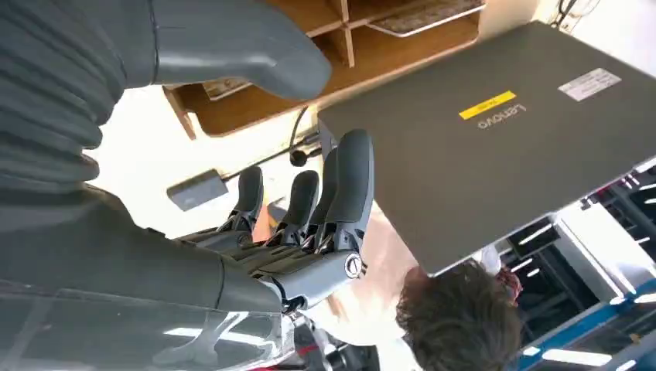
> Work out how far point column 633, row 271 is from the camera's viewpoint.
4.171 meters.
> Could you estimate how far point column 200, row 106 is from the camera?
0.201 meters.
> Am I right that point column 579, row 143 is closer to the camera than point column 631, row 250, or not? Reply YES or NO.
YES.
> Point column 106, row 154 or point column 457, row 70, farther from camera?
Point column 457, row 70.
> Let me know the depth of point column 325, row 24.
0.187 meters.
